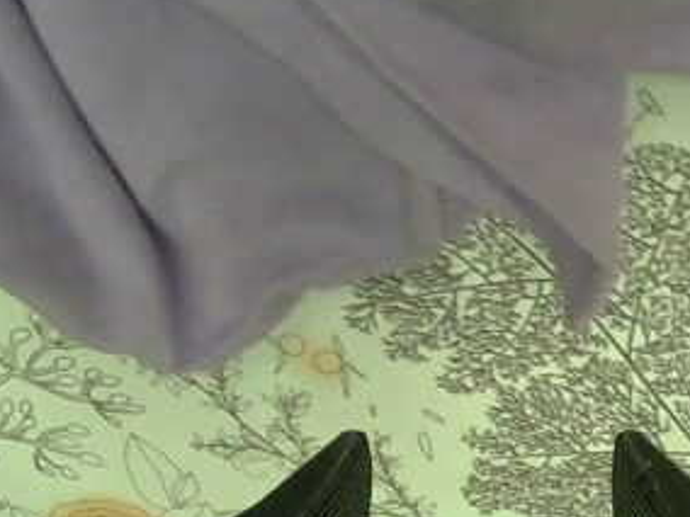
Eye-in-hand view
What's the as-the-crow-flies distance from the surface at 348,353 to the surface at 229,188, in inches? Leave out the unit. 2.0
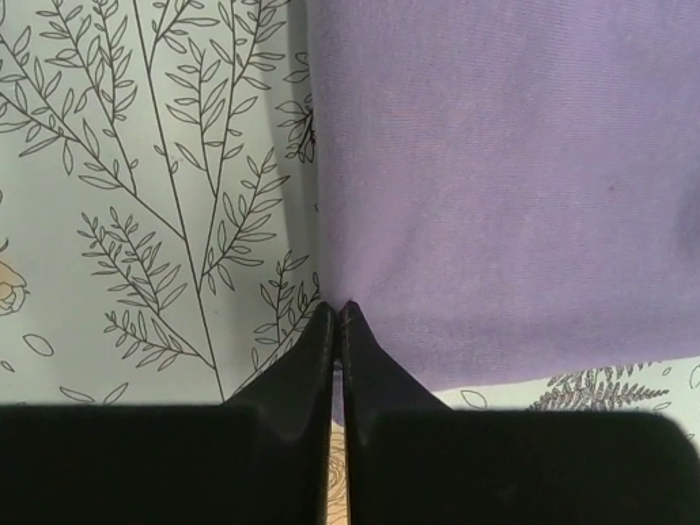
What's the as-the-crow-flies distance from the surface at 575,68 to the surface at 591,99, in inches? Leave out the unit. 0.4
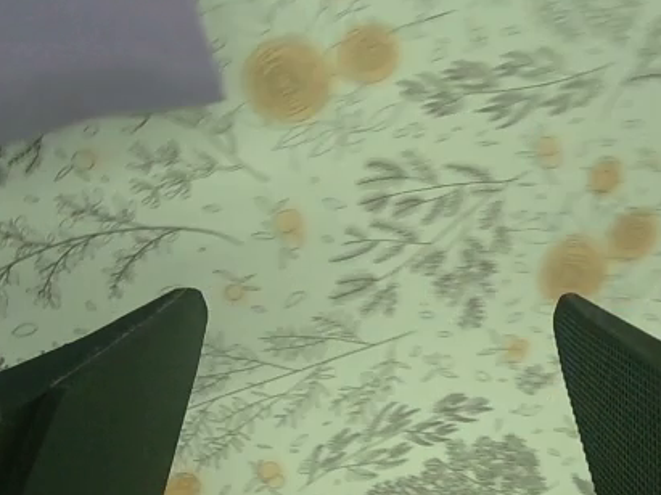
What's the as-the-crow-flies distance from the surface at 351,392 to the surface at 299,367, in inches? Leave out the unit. 1.2
